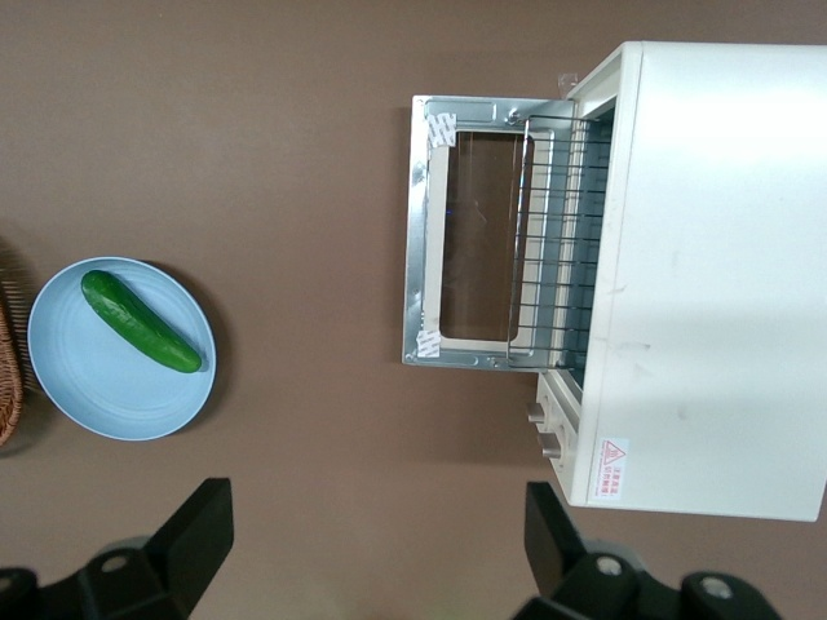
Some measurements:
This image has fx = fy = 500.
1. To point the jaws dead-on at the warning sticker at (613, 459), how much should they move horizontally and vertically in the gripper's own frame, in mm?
Right by 163 millimetres, then down by 96 millimetres.
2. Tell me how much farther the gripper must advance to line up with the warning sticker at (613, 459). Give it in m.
0.232 metres.
